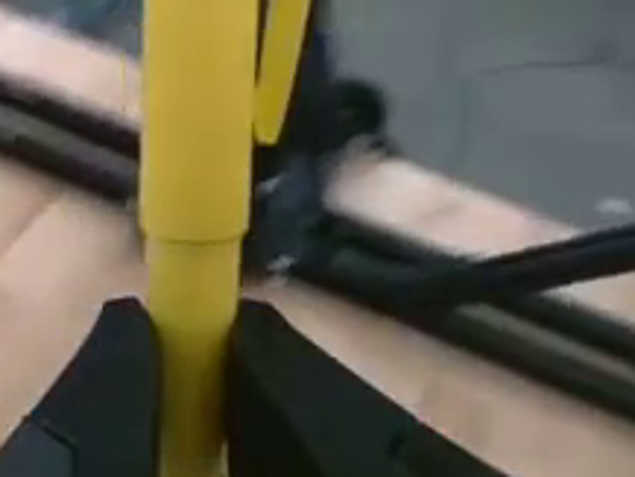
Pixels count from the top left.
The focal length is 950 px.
Pixel <484, 153> appears at a camera distance of 2529 mm.
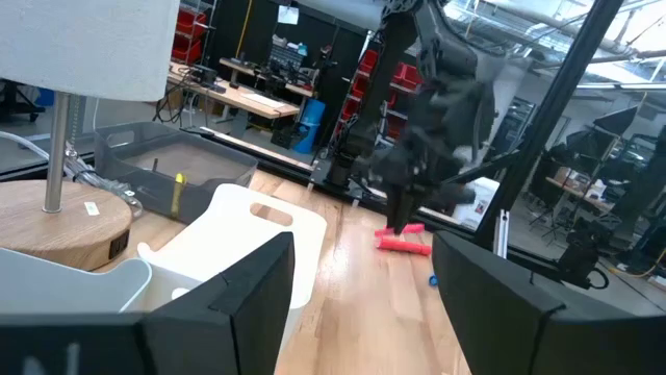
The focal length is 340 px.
Pixel <241, 29> appears at a camera distance of 4745 mm.
